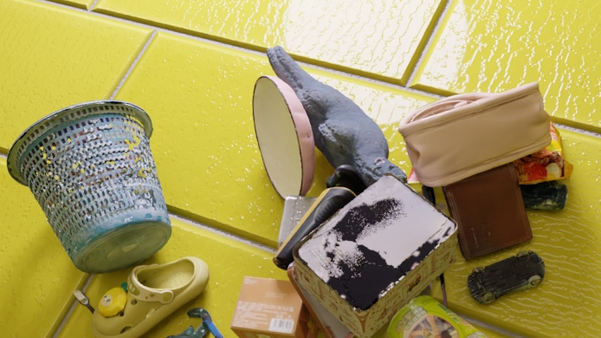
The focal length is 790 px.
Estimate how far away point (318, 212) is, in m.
1.041
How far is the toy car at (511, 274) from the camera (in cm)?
107.0
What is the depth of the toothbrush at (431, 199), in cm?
108.1
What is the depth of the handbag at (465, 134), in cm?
112.3
